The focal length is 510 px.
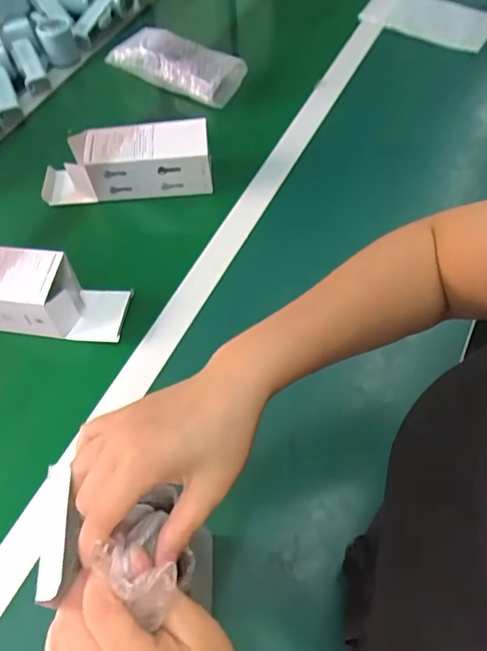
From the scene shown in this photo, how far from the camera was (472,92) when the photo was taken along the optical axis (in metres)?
1.05

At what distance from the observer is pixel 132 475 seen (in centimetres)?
25.5

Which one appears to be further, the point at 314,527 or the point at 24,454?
the point at 24,454

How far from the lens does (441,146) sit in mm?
1084

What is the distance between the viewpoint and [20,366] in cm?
60.9

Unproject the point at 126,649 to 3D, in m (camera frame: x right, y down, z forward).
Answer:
(-0.055, 0.151, 0.240)

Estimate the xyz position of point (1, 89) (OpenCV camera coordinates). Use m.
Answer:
(-0.393, -0.383, 0.835)

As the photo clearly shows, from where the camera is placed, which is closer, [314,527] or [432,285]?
[432,285]

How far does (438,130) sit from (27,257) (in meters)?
0.88

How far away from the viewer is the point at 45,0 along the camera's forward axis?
925 millimetres

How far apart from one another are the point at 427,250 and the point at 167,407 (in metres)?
0.21

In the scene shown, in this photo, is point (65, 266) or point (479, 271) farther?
point (65, 266)

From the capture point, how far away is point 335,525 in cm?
47.9

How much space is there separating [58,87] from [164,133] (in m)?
0.35

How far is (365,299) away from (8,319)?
43.8 cm

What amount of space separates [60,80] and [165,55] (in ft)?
0.73

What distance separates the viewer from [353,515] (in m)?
0.49

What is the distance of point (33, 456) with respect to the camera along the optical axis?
0.59 m

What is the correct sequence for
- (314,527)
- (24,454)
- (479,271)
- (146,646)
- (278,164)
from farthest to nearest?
1. (278,164)
2. (24,454)
3. (314,527)
4. (479,271)
5. (146,646)

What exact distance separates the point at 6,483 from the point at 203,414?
15.98 inches

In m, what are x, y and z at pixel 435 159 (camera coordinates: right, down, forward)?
(0.417, -0.360, 1.113)

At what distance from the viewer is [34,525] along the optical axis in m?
0.49

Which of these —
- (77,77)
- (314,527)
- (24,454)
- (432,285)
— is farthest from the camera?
(77,77)
